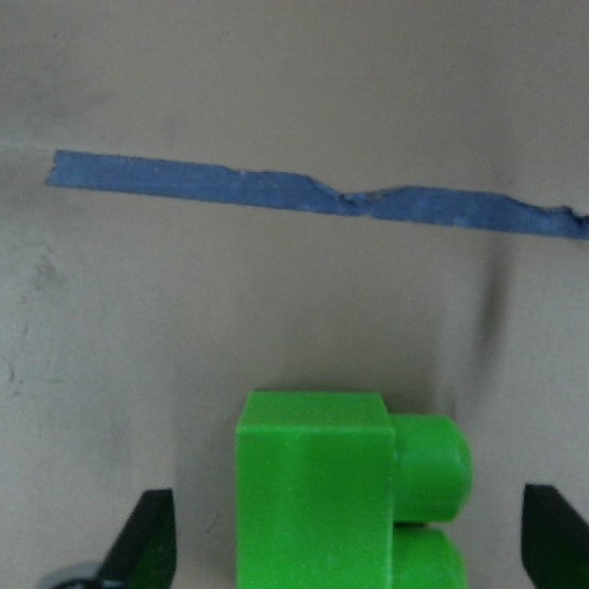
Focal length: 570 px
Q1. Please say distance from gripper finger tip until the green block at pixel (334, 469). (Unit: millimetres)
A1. 33

